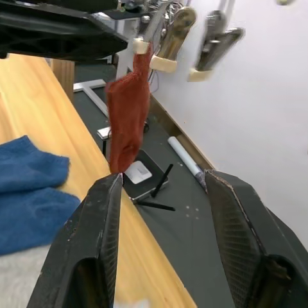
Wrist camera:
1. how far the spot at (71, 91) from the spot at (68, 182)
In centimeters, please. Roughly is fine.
About 31 centimeters.
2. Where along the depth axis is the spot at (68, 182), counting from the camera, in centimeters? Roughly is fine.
About 33 centimeters.
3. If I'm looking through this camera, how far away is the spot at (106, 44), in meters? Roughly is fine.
About 0.15 meters.
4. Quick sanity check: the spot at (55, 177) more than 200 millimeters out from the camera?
Yes.
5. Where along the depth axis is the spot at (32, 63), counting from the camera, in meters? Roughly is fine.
About 0.52 meters.
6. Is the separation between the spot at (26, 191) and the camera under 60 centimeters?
Yes.
